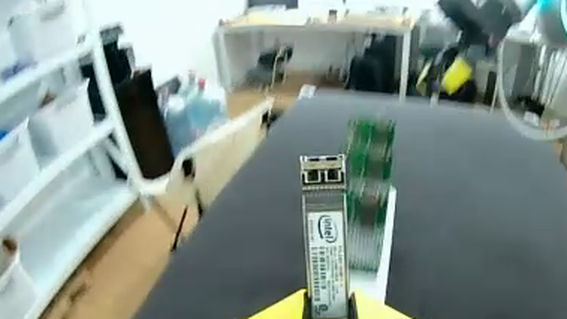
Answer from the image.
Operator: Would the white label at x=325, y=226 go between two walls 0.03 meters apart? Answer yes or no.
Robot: yes
